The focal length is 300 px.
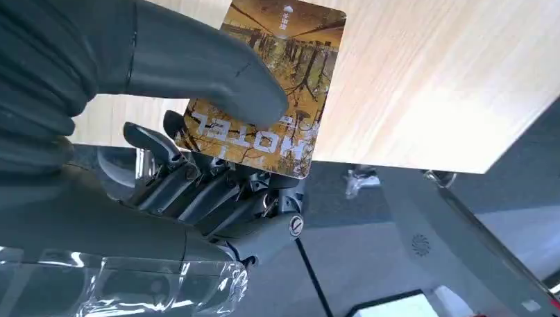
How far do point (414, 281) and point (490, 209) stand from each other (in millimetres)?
1171

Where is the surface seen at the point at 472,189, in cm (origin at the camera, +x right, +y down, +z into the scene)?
(146.1, 23.8, 226.4)

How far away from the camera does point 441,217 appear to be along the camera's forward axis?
1270 millimetres

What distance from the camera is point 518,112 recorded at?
398mm

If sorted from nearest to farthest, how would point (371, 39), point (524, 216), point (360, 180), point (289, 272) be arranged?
point (371, 39), point (360, 180), point (289, 272), point (524, 216)

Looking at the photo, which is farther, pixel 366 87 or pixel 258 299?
pixel 258 299

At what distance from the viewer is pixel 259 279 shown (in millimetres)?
2113

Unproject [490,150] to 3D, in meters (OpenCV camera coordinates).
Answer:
(0.312, -0.011, 0.441)

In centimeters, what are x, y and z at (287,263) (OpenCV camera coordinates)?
(5.3, 73.4, 209.3)

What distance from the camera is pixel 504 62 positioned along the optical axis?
0.33m

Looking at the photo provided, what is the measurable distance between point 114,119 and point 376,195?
6.019ft

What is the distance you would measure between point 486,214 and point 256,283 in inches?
83.82

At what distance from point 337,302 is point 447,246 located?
2.03 m

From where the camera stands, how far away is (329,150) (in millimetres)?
333

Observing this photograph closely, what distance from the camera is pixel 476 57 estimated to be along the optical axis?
0.31 metres

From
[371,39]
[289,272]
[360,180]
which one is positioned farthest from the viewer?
[289,272]

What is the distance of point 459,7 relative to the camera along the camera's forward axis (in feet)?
0.86

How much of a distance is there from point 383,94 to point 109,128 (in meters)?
0.25

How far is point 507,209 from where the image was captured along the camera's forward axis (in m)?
2.77

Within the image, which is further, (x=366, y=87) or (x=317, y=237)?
(x=317, y=237)

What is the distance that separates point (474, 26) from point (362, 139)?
0.15 metres

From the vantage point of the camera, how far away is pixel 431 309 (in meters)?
3.36

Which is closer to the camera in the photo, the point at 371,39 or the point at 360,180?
the point at 371,39
